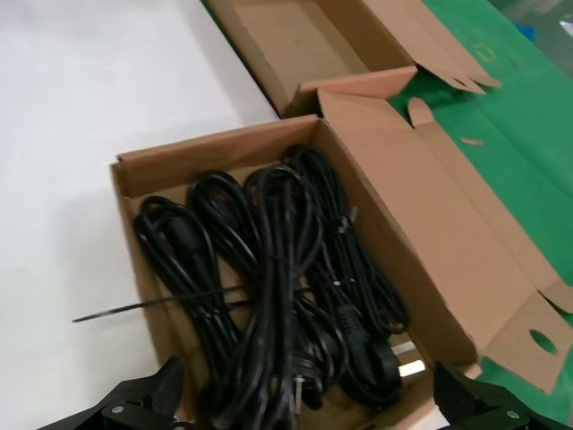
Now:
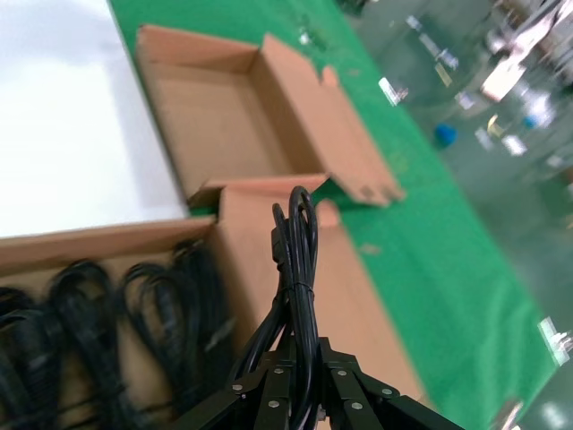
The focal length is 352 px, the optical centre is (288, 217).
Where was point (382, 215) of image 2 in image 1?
[477, 107]
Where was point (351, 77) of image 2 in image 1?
out of view
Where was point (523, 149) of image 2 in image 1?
out of view
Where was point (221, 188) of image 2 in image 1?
[315, 90]
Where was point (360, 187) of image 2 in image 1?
[451, 78]
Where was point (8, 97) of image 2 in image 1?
[108, 45]
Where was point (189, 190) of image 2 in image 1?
[283, 101]
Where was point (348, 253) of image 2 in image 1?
[449, 147]
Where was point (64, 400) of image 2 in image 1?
[222, 284]
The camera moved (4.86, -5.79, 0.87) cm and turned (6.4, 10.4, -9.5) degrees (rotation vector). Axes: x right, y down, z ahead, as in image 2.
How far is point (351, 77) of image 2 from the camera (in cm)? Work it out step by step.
In image 1: out of view, so can't triangulate
Depth by eye ≈ 74.3 cm
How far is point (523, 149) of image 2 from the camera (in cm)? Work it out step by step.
In image 1: out of view, so can't triangulate
Depth by eye ≈ 348.3 cm
